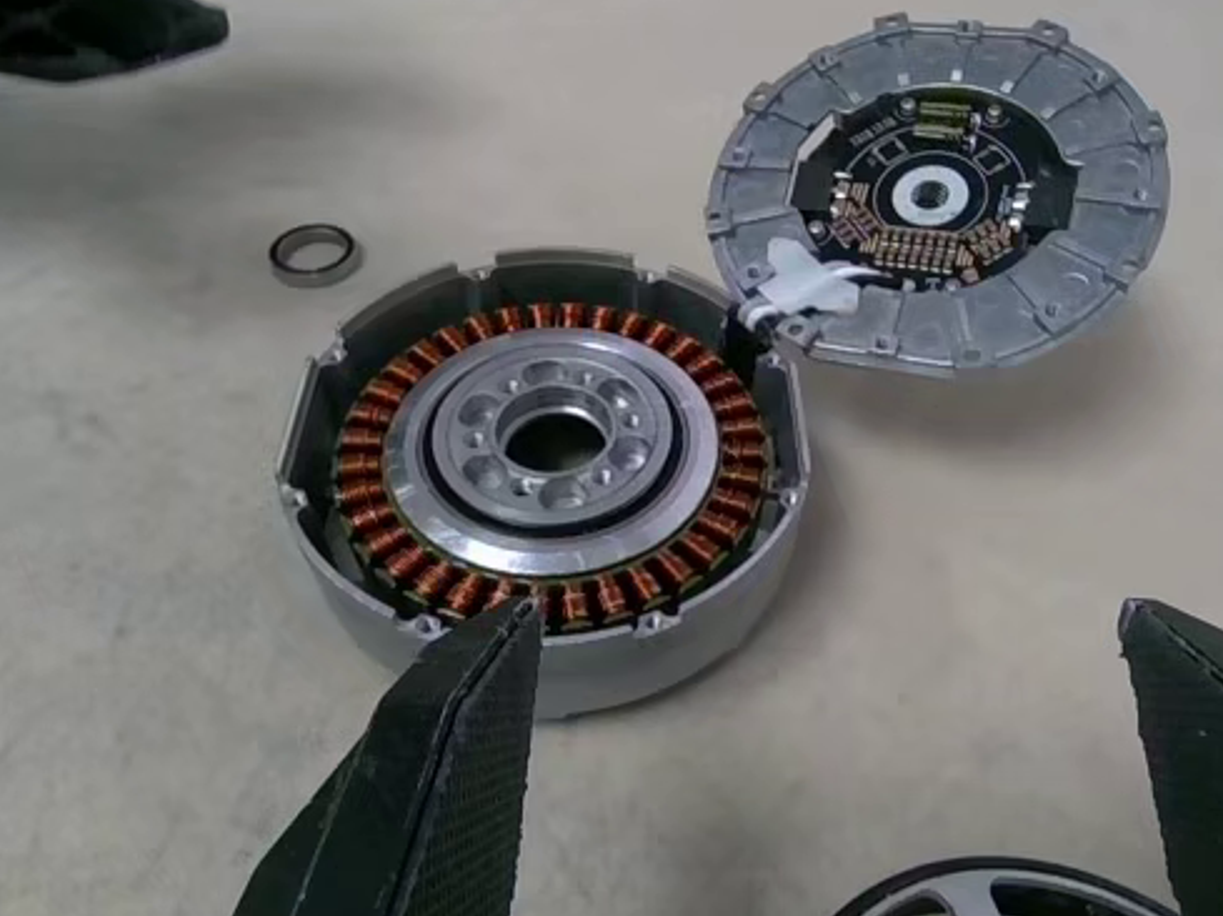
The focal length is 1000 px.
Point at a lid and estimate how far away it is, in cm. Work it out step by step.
Pixel: (969, 173)
Edges: (713, 184), (1165, 207)
Size in pixels = √((1165 − 713)² + (207 − 184)²) = 453 px
Physical size ≈ 8.6 cm
Depth = focal length × physical size / size in pixels = 1000 × 8.6 / 453 = 19.0 cm
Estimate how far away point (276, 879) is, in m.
0.066
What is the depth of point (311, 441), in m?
0.172
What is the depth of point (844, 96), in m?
0.210
